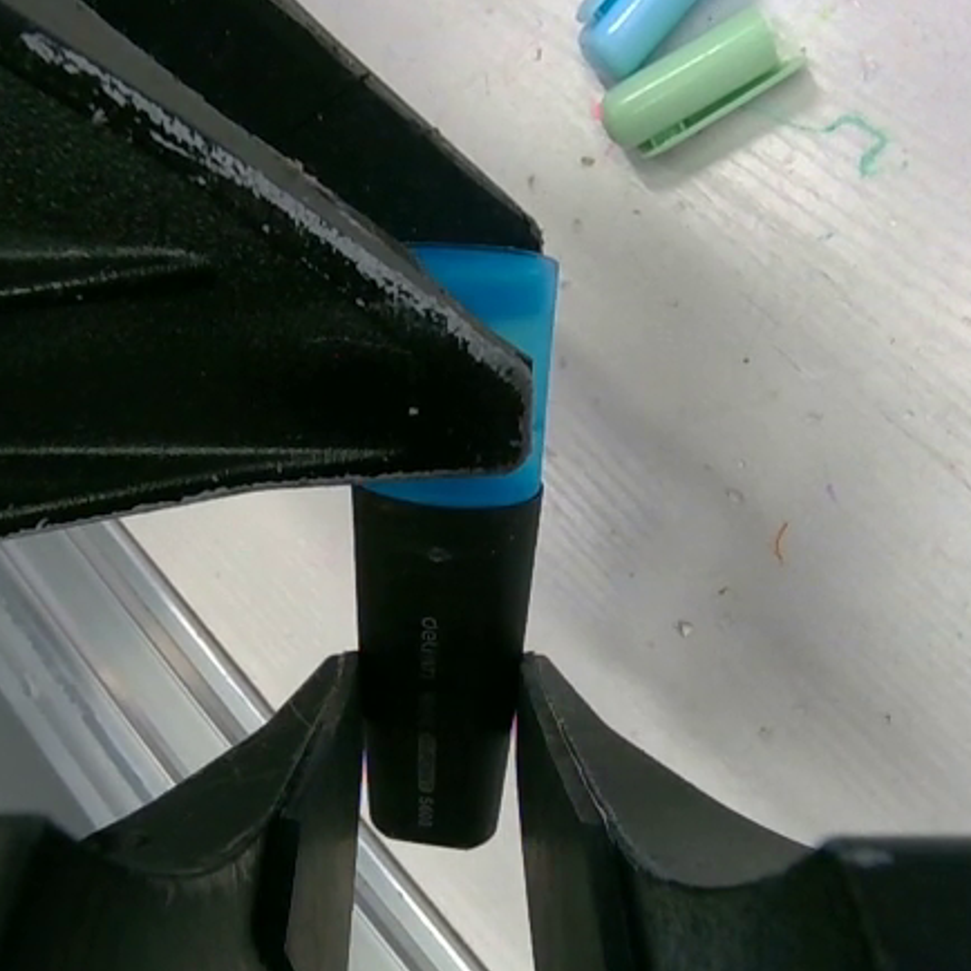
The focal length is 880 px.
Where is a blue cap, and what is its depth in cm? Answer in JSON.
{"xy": [632, 12], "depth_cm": 20.0}
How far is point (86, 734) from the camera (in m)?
0.32
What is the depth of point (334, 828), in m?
0.10
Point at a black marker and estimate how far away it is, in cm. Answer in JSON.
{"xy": [441, 547], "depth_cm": 12.5}
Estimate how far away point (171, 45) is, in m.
0.10
